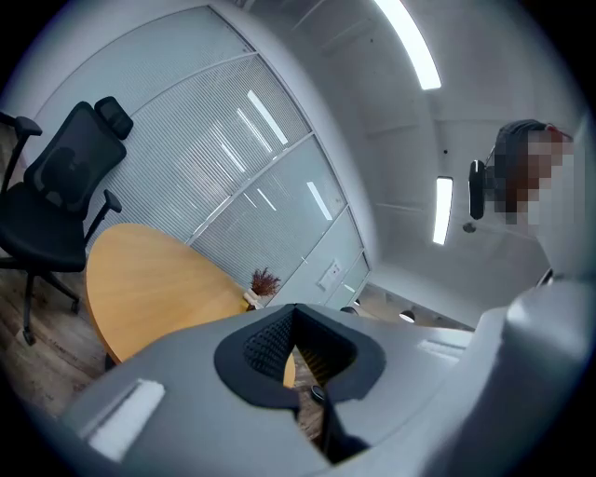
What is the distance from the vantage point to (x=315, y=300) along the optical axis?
2064mm

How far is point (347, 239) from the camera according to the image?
217.2 centimetres

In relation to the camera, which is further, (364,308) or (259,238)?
(364,308)

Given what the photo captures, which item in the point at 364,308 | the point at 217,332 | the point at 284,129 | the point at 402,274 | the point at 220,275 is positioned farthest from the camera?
the point at 364,308

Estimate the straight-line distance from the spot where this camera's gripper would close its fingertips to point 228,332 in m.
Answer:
0.06

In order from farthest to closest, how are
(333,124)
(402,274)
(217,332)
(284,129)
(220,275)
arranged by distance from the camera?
1. (402,274)
2. (333,124)
3. (284,129)
4. (220,275)
5. (217,332)

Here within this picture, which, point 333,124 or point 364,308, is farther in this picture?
point 364,308

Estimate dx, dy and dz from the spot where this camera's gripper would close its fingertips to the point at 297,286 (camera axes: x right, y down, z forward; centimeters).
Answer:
(1.8, 58.0, 166.1)

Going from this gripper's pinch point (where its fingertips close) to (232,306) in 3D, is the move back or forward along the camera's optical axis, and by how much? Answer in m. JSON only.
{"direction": "forward", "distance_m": 0.517}

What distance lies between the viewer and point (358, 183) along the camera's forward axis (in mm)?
2028

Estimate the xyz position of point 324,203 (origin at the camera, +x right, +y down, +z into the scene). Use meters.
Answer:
(0.360, -0.427, 1.703)

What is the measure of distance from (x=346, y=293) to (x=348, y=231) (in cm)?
134.2

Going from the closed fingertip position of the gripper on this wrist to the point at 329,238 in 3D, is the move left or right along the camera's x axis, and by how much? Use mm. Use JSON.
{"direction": "right", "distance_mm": 453}

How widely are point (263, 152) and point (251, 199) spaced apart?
0.45 meters

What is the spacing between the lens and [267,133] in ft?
3.64

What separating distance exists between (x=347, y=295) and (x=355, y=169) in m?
2.37

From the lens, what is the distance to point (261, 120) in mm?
1036

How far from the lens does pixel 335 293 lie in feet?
7.75

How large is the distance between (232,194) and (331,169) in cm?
122.3

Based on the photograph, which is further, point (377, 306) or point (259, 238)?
point (377, 306)

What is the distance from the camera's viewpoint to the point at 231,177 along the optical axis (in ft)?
3.46

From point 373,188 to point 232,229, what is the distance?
2442 millimetres

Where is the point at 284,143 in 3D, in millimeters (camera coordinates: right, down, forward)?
(-108, -929, 1224)

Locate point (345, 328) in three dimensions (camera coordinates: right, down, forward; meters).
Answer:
(0.029, 0.052, 0.070)

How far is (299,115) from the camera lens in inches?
48.04

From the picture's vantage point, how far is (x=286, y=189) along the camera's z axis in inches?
53.78

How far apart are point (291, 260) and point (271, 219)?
54.7 cm
